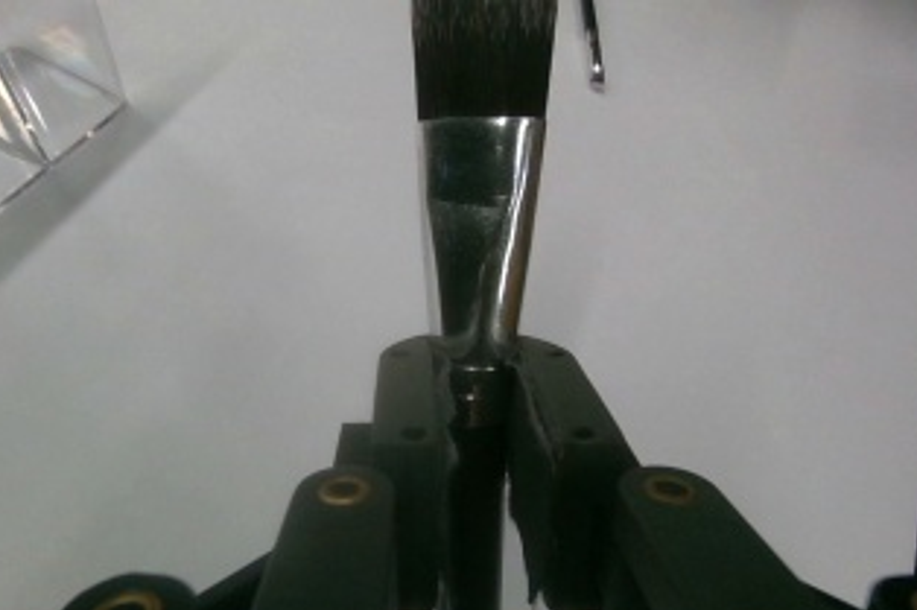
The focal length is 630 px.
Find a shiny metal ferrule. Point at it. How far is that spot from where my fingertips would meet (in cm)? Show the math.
Where the fingertips would meet: at (470, 386), depth ≈ 11.2 cm
Shiny metal ferrule: at (477, 153), depth ≈ 8.0 cm
Forward = object depth − fingertip depth = 8.0 − 11.2 = -3.2 cm
Right of the fingertips ≈ -0.2 cm
Down from the fingertips ≈ -3.2 cm
Total distance = √(forward² + right² + down²) = √((-3.2)² + (-0.2)² + (-3.2)²) = 4.5 cm
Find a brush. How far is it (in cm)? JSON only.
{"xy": [483, 39], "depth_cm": 7.7}
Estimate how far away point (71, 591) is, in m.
0.15
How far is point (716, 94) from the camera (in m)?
0.29
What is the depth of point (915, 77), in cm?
31.1
